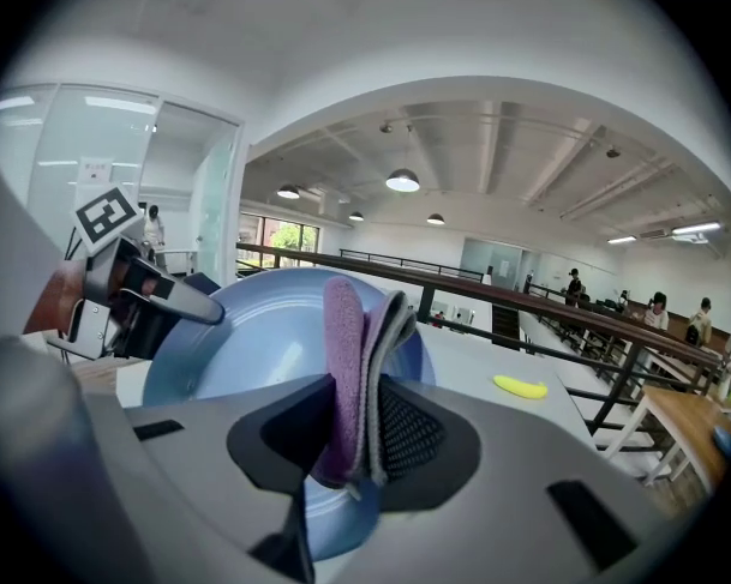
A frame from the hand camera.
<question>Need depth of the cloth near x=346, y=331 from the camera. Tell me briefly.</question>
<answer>Somewhere near 0.11 m.</answer>
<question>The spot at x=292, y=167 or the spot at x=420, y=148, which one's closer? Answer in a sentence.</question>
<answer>I'd say the spot at x=420, y=148.</answer>
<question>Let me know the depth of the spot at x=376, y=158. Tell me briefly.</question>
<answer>Somewhere near 4.09 m.</answer>
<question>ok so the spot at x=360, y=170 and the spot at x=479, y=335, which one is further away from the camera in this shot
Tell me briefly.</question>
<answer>Looks like the spot at x=360, y=170.</answer>
